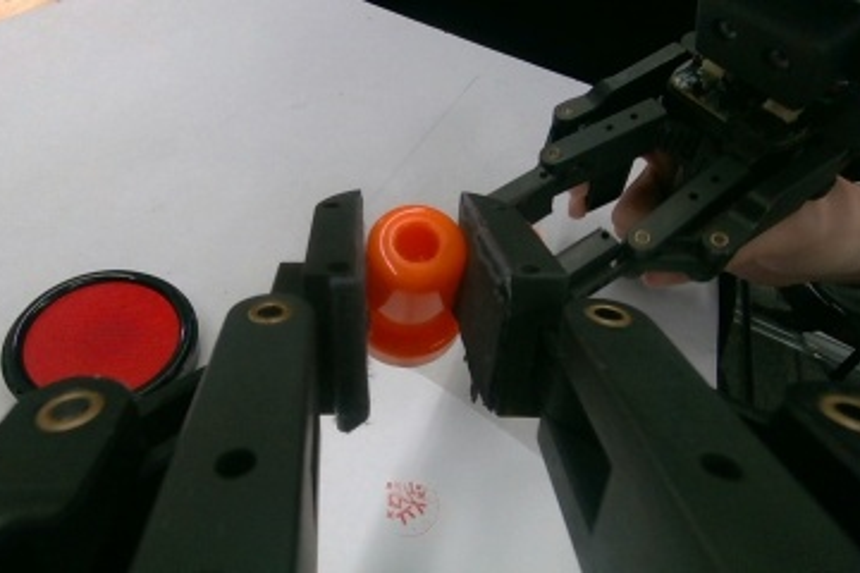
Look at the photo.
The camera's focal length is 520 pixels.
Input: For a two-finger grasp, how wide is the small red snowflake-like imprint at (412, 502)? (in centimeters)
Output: 1.8
